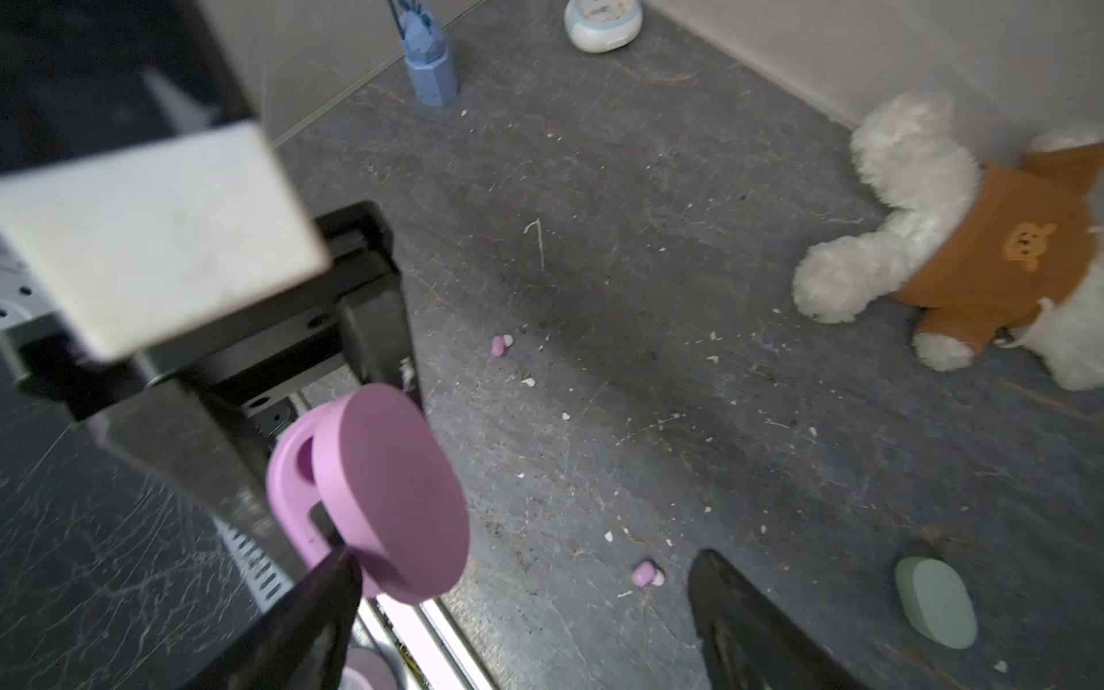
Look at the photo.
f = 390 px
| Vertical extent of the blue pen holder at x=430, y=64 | 0.09m |
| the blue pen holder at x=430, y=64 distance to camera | 0.50m |
